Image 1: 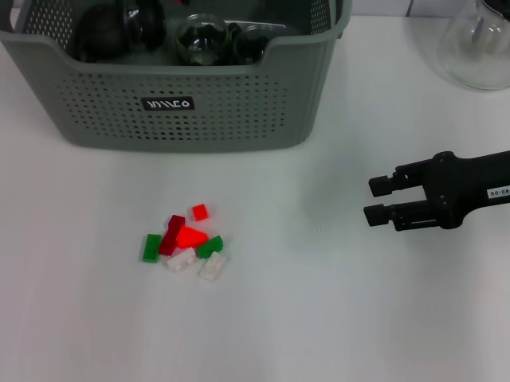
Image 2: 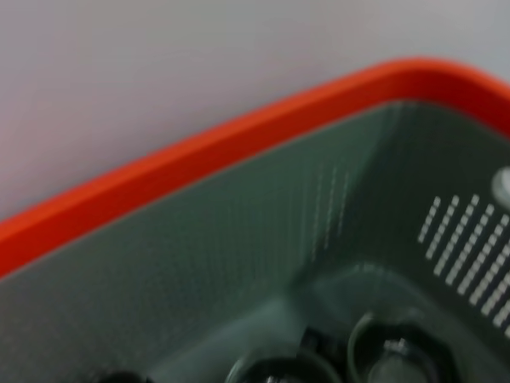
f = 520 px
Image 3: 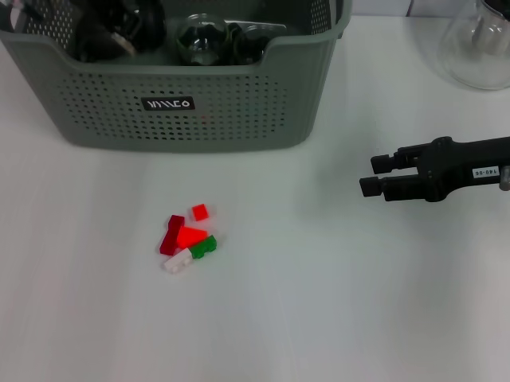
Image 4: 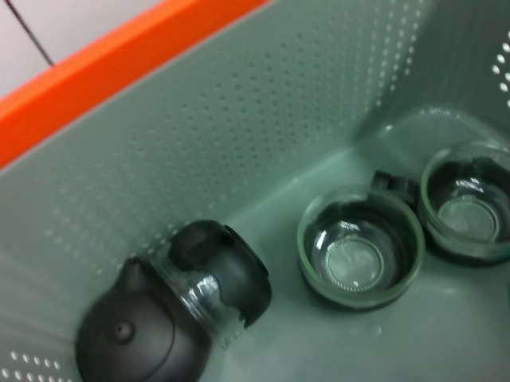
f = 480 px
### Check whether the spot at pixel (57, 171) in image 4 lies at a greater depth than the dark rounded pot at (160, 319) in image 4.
no

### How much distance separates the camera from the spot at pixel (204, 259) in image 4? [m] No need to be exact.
approximately 0.27 meters

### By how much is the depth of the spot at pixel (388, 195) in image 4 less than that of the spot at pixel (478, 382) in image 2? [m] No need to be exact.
0.05 meters

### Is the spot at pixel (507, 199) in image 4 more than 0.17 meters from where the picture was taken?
yes

